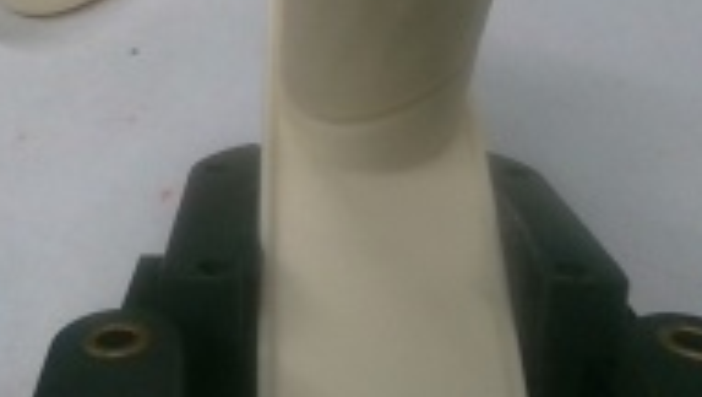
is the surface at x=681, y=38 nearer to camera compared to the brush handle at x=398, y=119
no
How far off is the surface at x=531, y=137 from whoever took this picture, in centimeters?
19.7 cm
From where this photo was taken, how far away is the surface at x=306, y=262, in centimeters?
9.0 cm
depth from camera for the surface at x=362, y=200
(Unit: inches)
3.7 in
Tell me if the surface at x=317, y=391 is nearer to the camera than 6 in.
yes
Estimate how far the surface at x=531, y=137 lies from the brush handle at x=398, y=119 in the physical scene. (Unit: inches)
4.2 in
